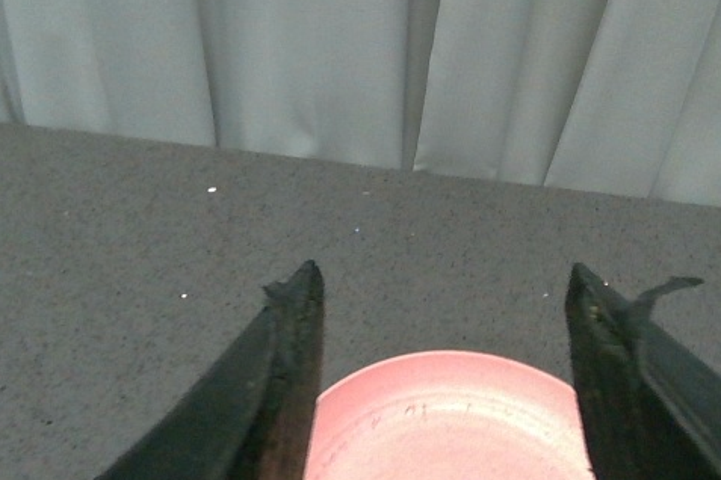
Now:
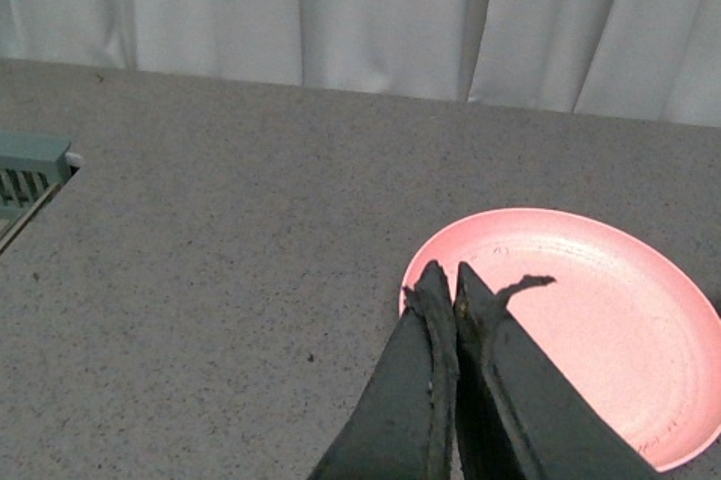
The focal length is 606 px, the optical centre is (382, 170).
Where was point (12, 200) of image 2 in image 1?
out of view
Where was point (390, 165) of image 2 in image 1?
[297, 265]
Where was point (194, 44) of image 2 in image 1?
[84, 95]
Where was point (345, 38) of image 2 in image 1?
[263, 91]
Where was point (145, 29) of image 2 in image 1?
[26, 76]
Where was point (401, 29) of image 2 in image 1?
[328, 83]
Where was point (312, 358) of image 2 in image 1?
out of view
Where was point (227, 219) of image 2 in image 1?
[63, 350]
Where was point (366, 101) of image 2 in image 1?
[288, 169]
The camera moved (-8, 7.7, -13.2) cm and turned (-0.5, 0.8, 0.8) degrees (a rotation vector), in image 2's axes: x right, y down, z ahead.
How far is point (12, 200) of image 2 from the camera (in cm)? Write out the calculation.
Same point in image 1: out of view, so can't triangulate
Depth ≈ 62.9 cm
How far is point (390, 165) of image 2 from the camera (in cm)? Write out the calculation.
Same point in image 1: (297, 265)
Lens distortion: small
Without the rotation = (297, 265) rotated by (0.5, -0.8, -0.8) degrees = (290, 261)
Disparity in x = 290 - 390 = -100 px
Pixels from centre = 290 - 382 = -92 px
Depth = (focal length × move right - pixels from centre × move ahead) / disparity = (606 × (-8) - (-92) × (-13.2)) / (-100) = (-4848 - 1214.4) / (-100) = -6062.4 / (-100) = 60.6 cm
